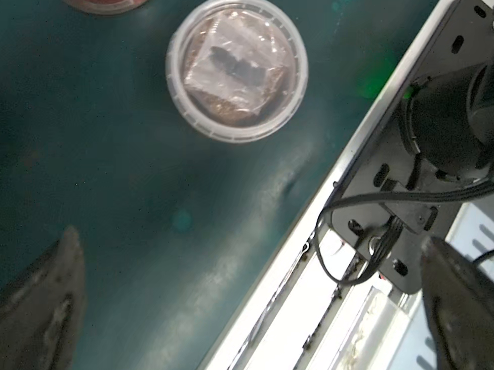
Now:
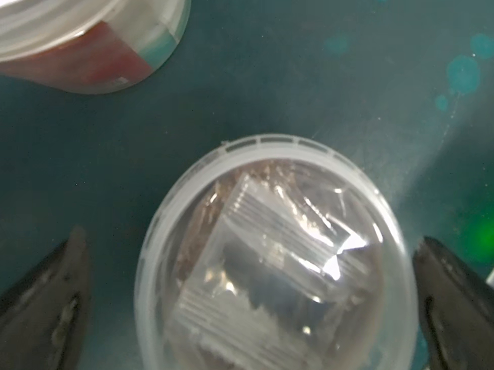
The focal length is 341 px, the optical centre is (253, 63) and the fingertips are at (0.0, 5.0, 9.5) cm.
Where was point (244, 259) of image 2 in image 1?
[221, 53]
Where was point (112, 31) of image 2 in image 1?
out of view
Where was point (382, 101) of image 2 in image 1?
[298, 7]
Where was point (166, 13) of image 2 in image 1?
out of view
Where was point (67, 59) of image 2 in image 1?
out of view
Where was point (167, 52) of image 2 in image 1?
out of view
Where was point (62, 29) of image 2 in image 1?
out of view
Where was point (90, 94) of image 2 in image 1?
[109, 14]
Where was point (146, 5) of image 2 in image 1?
out of view
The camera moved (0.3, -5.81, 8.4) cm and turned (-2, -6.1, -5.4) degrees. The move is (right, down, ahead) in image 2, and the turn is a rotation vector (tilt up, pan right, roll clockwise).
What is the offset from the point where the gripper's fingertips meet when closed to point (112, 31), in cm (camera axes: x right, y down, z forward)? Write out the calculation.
In image 1: out of view, so can't triangulate
Depth ≈ 9.4 cm
Right of the camera = (x - centre x) · depth / focal length = (112 - 253) · 9.4 / 341 = -3.9 cm
Down from the camera = (y - centre y) · depth / focal length = (31 - 63) · 9.4 / 341 = -0.9 cm
Offset = (right, down, depth) - fingertips = (-3.9, -0.9, 9.4) - (0.0, 5.0, 9.5) = (-3.9, -5.9, -0.1) cm
Between the fingers? no
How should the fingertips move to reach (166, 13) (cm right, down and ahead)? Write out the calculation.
In image 1: out of view, so can't triangulate
Depth ≈ 12.0 cm
Right of the camera ≈ -3.0 cm
Down from the camera ≈ -1.6 cm
Offset = (right, down, depth) - fingertips = (-3.0, -1.6, 12.0) - (0.0, 5.0, 9.5) = (-3.0, -6.6, 2.5) cm
Between the fingers? no
